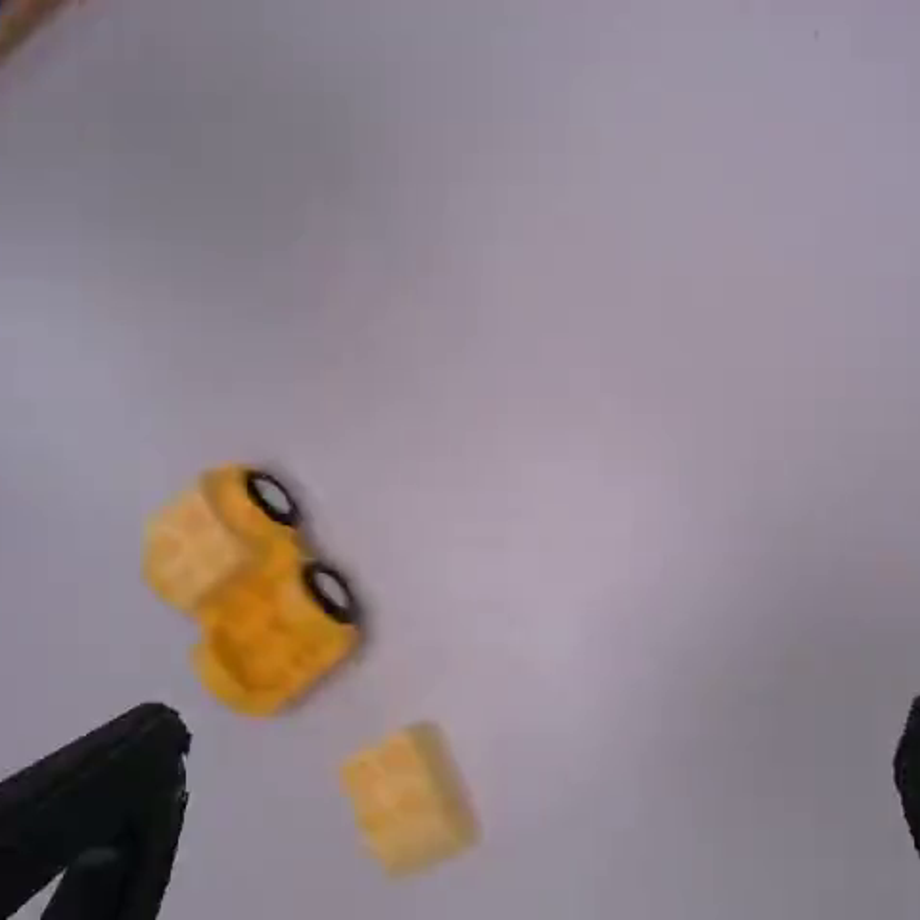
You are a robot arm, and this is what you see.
- What lateral offset separates the yellow block seen at (405, 790) from the gripper's fingertips? In cm, please.
- 5.1 cm left
- Say the depth of the yellow block seen at (405, 790). In cm, please.
- 27.2 cm
- In the tool frame, where vertically is the yellow block seen at (405, 790) compared with the gripper's line of pointing? In cm, please.
- 15.1 cm down
